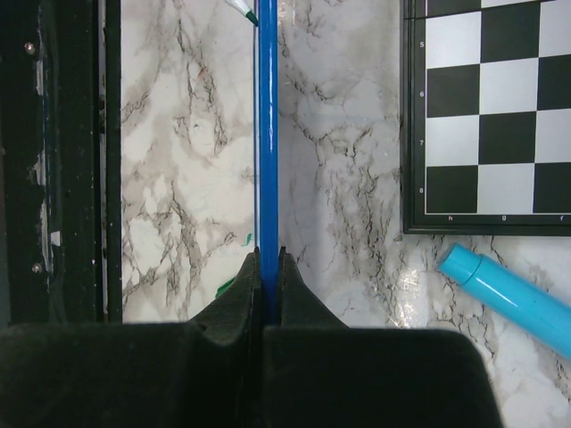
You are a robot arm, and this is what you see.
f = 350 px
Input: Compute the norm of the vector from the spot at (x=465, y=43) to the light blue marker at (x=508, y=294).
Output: 7.1 inches.
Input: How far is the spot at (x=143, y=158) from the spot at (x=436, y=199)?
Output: 10.8 inches.
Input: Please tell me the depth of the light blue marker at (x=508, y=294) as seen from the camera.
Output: 9.6 inches.
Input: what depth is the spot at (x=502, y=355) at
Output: 10.9 inches.
